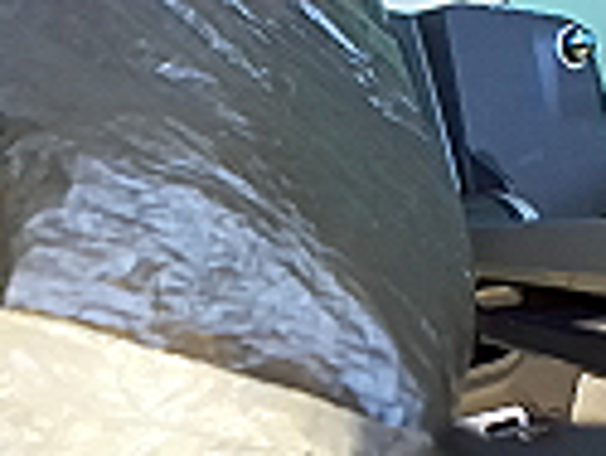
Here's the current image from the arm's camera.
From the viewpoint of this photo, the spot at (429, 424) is 109 mm away.
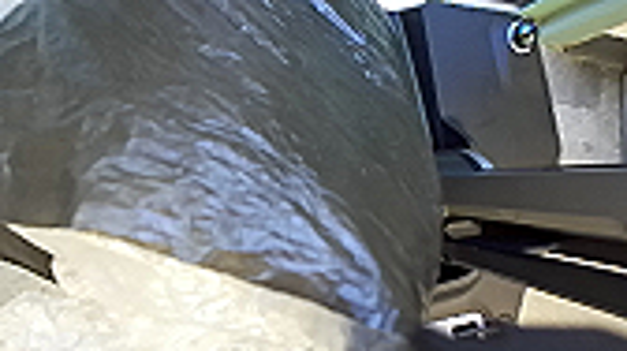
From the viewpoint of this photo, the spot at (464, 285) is 459 mm away.
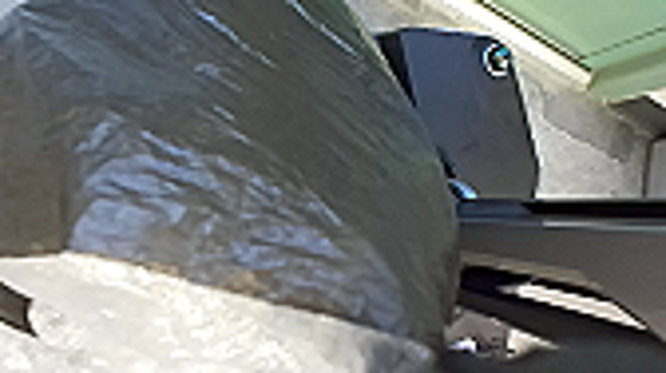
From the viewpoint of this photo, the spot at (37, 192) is 116 mm away.
